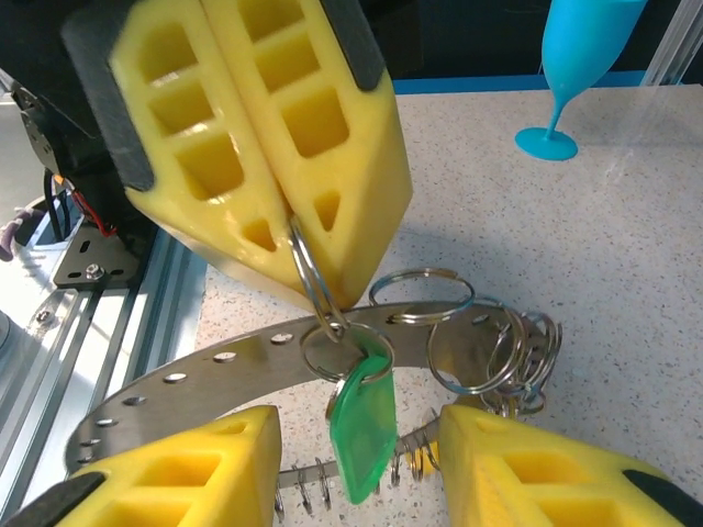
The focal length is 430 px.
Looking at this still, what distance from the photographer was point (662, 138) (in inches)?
21.38

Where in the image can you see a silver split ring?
(311, 275)

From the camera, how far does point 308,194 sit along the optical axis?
0.073 meters

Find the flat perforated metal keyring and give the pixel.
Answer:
(198, 368)

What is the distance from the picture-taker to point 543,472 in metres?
0.072

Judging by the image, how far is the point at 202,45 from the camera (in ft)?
0.248

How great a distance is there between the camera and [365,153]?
7.3 centimetres

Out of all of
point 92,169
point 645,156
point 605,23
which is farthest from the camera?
point 645,156

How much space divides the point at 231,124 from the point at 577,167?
515 millimetres

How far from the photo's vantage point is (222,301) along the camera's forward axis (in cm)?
35.3

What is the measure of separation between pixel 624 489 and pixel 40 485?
0.316 meters

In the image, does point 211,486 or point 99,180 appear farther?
point 99,180

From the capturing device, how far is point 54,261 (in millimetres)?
381

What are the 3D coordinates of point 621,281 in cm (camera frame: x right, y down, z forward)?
(23.5, 1.2, 37.4)

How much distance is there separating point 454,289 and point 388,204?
298 millimetres

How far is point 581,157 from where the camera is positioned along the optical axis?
1.675 feet

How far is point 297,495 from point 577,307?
10.28 inches

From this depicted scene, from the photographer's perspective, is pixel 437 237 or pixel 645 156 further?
pixel 645 156

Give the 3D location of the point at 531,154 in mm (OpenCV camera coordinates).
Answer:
(213, -136, 511)
